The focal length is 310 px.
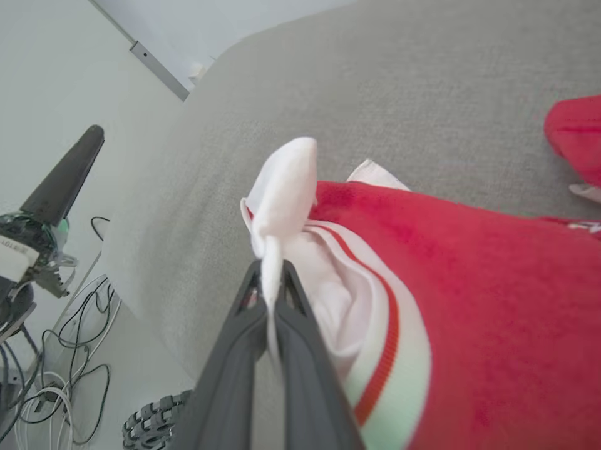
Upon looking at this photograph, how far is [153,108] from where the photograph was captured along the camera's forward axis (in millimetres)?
1051

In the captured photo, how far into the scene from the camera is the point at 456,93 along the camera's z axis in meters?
0.210

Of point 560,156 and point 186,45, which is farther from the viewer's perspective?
point 186,45

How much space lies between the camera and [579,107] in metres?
0.163

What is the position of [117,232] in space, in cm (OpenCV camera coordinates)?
(-26.6, 1.2, 42.5)

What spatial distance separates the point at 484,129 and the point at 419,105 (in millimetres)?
49

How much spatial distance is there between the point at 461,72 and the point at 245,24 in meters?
0.880

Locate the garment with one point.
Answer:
(502, 312)

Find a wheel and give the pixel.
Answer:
(151, 419)

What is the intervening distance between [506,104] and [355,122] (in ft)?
0.319

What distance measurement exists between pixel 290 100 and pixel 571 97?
0.712ft

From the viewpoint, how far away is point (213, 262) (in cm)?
27.1

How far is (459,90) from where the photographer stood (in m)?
0.210

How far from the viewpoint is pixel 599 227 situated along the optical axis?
0.140m

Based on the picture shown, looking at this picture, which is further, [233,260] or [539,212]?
[233,260]

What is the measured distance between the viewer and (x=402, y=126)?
0.220 meters

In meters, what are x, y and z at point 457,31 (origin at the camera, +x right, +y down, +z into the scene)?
(0.120, -0.148, 0.238)

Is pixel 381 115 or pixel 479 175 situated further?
pixel 381 115

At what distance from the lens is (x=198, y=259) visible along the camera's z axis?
0.287m
